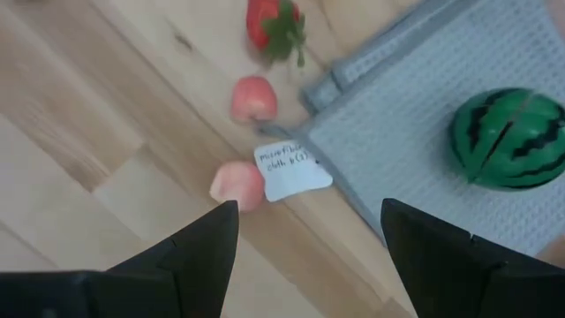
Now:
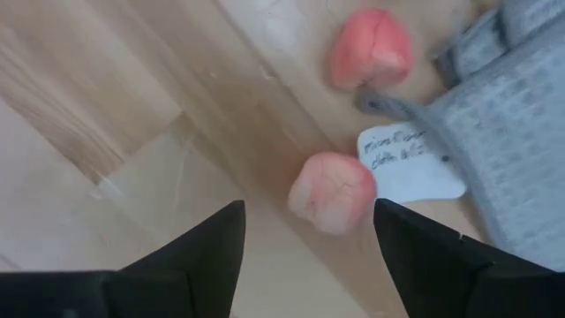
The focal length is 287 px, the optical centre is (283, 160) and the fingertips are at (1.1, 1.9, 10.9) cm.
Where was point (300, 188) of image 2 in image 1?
[217, 184]
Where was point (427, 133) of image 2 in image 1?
[303, 146]
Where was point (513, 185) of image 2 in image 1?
[363, 175]
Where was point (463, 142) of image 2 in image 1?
[324, 150]
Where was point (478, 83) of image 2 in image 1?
[328, 113]
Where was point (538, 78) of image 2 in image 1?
[360, 108]
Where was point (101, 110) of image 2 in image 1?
[94, 145]
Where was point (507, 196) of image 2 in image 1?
[360, 183]
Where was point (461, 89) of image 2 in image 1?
[318, 117]
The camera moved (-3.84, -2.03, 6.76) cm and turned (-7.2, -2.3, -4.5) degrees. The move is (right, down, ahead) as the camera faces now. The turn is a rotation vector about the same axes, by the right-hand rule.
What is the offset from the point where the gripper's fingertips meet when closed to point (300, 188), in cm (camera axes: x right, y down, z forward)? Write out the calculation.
Match in image 1: (217, 184)
Lens distortion: small
Without the rotation = (217, 184) rotated by (7.2, 2.3, 4.5) degrees = (229, 143)
Disparity in x = 229 − 300 = -71 px
Pixels from centre = 229 − 283 = -54 px
Depth = (focal length × move right − pixels from centre × move ahead) ÷ disparity = (287 × (-3.84) − (-54) × 6.76) ÷ (-71) = (-1102.08 − (-365.04)) ÷ (-71) = -737.04 ÷ (-71) = 10.4 cm
Right of the camera = (x − centre x) × depth ÷ focal length = (300 − 283) × 10.4 ÷ 287 = 0.6 cm
Down from the camera = (y − centre y) × depth ÷ focal length = (188 − 160) × 10.4 ÷ 287 = 1.0 cm
Offset = (right, down, depth) − fingertips = (0.6, 1.0, 10.4) − (1.1, 1.9, 10.9) = (-0.5, -0.9, -0.5) cm
If I closed now, would that point be between the fingertips? yes
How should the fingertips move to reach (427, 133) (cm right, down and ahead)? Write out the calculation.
Match in image 1: (303, 146)
Lens distortion: small
Without the rotation = (303, 146) rotated by (7.2, 2.3, 4.5) degrees = (317, 111)
Disparity in x = 317 − 427 = -110 px
Pixels from centre = 317 − 283 = 34 px
Depth = (focal length × move right − pixels from centre × move ahead) ÷ disparity = (287 × (-3.84) − 34 × 6.76) ÷ (-110) = (-1102.08 − 229.84) ÷ (-110) = -1331.92 ÷ (-110) = 12.1 cm
Right of the camera = (x − centre x) × depth ÷ focal length = (427 − 283) × 12.1 ÷ 287 = 6.1 cm
Down from the camera = (y − centre y) × depth ÷ focal length = (133 − 160) × 12.1 ÷ 287 = -1.1 cm
Offset = (right, down, depth) − fingertips = (6.1, -1.1, 12.1) − (1.1, 1.9, 10.9) = (5.0, -3.0, 1.2) cm
If I closed now, would that point be between the fingertips? no
